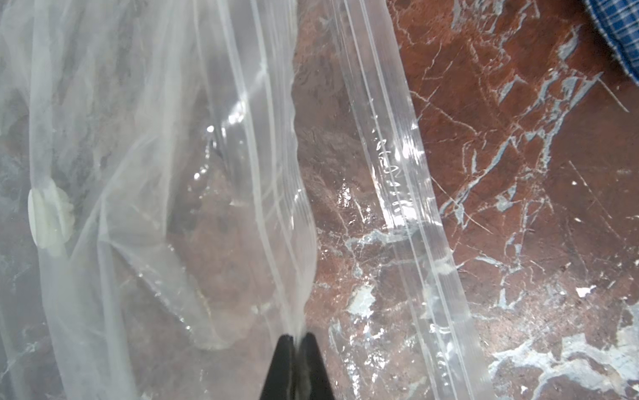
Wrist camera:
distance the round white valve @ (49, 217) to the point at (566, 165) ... 13.5 in.
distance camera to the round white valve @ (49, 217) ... 8.1 in.
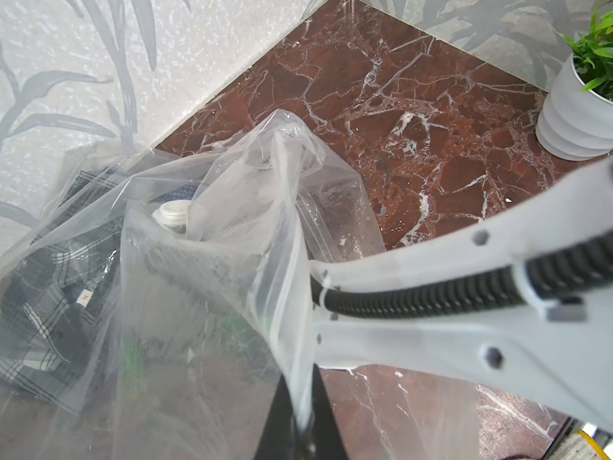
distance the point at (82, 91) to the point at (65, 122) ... 2.2 in.
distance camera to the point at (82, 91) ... 17.3 in.
